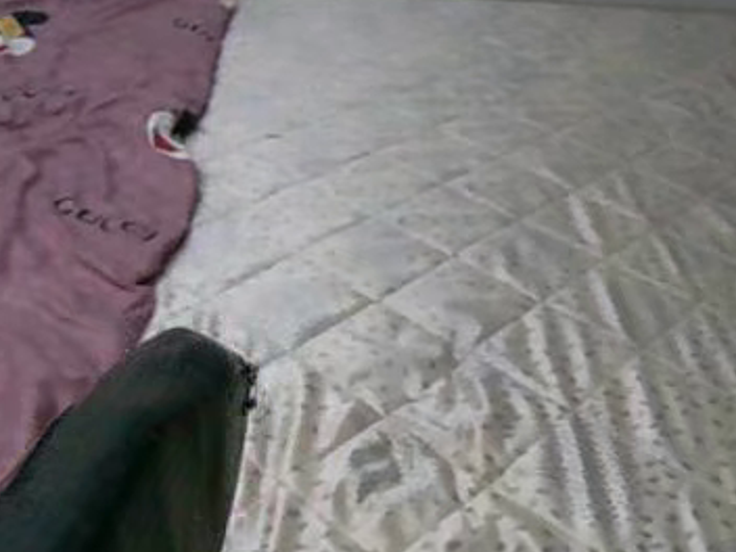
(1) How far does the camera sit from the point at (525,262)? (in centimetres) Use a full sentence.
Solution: From the lens, the point at (525,262) is about 76.5 cm away.
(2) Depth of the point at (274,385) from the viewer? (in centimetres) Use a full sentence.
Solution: The camera depth at the point at (274,385) is 63.0 cm.
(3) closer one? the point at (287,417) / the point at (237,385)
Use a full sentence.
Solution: Checking the point at (287,417) against the point at (237,385), the one with less depth is the point at (237,385).
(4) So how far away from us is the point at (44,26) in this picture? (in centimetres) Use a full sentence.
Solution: The point at (44,26) appears at a camera distance of 109.8 cm.
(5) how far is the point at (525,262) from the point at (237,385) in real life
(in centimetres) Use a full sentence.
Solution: The segment joining the point at (237,385) and the point at (525,262) has a length of 68.9 cm.
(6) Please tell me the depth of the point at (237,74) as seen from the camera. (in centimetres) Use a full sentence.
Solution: The point at (237,74) appears at a camera distance of 107.6 cm.
